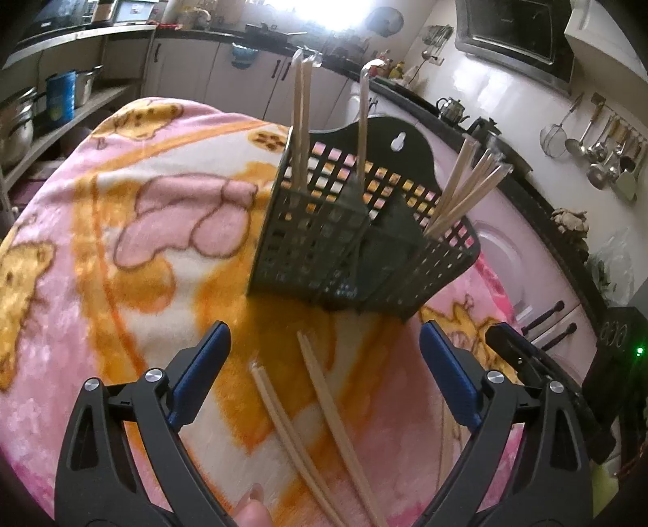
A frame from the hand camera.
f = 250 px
What depth does the camera see the dark slotted holder near (357, 238) at? Tell me briefly.
Answer:
The camera is 16.7 cm from the dark slotted holder near (357, 238).
Distance of the blanket near (122, 251) from the lens? Tell me briefly.
Answer:
It's 17.0 cm away.
